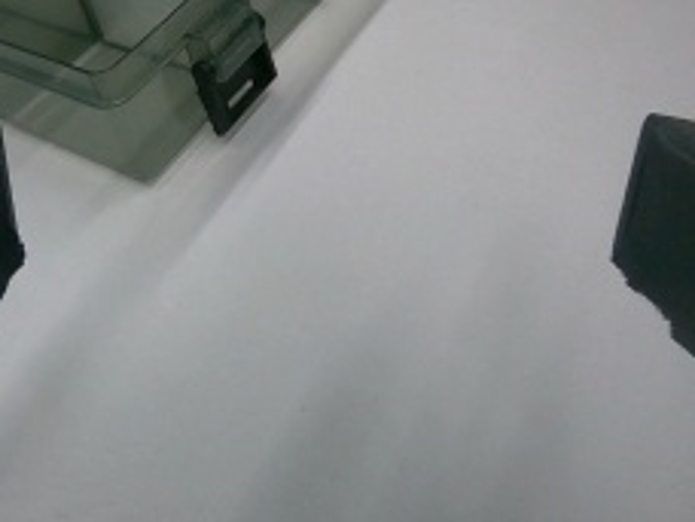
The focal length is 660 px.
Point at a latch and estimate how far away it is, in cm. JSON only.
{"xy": [233, 68], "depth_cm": 18.2}
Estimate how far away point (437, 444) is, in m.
0.128
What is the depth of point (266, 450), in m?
0.132
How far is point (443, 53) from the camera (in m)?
0.207
